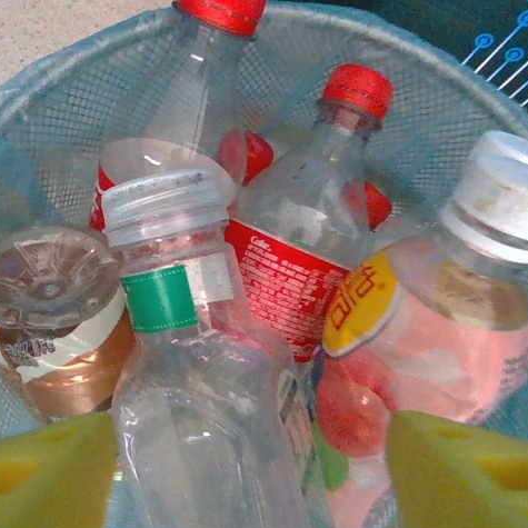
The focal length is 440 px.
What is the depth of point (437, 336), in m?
0.124
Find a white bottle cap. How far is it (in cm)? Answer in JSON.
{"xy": [495, 143], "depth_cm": 12.6}
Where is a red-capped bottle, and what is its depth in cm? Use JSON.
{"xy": [169, 125], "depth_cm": 16.8}
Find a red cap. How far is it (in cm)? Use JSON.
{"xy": [359, 86], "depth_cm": 18.2}
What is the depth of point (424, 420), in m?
0.083
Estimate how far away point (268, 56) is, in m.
0.196
